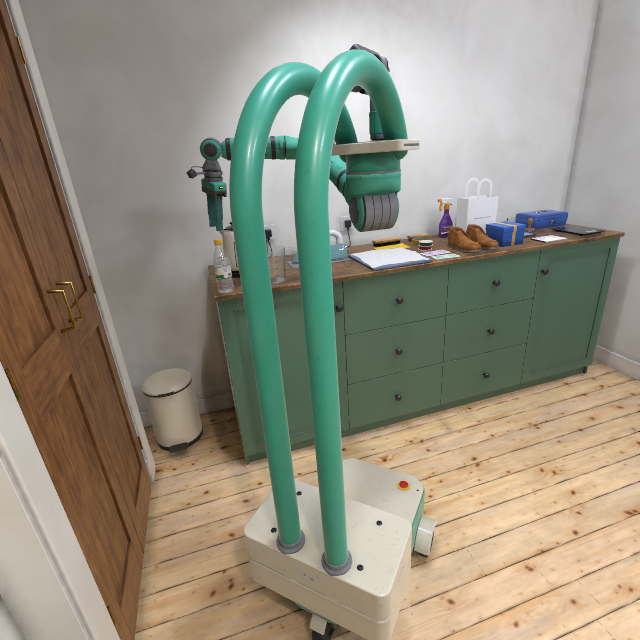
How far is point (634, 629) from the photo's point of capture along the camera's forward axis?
1.19 meters

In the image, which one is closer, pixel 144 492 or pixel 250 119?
pixel 250 119

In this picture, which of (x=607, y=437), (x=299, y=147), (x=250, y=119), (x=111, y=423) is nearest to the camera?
(x=299, y=147)

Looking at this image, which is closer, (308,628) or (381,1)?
(308,628)

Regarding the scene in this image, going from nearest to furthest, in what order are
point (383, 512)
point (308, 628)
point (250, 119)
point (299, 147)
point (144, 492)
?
point (299, 147)
point (250, 119)
point (383, 512)
point (308, 628)
point (144, 492)

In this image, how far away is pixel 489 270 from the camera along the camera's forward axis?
6.427 feet

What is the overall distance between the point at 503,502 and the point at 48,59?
2.63 metres

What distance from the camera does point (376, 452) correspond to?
1969mm

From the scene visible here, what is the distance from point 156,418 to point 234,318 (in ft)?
2.61

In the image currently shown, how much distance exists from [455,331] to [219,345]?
1.31 m

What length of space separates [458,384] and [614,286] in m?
1.24

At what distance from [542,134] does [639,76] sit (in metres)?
0.49

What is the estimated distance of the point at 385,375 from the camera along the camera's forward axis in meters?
1.99

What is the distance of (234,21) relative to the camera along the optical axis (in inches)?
68.89

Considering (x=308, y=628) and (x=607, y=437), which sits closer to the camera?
(x=308, y=628)

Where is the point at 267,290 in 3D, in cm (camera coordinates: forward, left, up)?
(78.3, 10.5, 5.9)

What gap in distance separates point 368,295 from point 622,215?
68.01 inches

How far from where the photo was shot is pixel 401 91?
2.08m

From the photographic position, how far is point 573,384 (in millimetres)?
2400

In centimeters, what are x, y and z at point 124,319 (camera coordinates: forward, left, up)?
(205.2, 102.6, 0.3)

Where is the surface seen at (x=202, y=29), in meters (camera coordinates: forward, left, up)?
(1.725, 0.518, 1.281)

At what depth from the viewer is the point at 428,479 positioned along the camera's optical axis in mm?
1785

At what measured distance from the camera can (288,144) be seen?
1391mm
